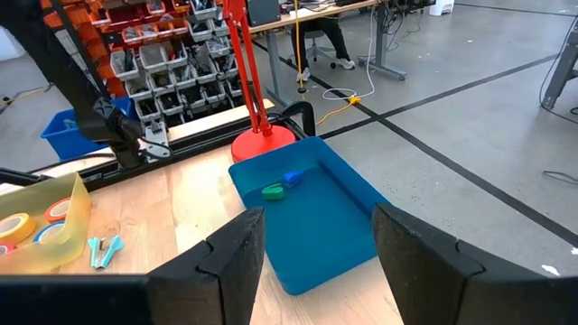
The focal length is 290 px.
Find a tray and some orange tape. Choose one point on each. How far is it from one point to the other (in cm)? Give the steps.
Tray: at (320, 243), depth: about 45.3 cm
Orange tape: at (16, 225), depth: about 53.8 cm
Difference in the image plane: about 55.3 cm
Depth difference = 53.8 - 45.3 = 8.5 cm
Straight-line distance = sqrt(difference in the image plane^2 + depth difference^2) = sqrt(55.3^2 + 8.5^2) = 55.9 cm
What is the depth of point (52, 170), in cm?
69.6
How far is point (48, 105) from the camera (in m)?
3.62
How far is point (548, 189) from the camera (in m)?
1.56
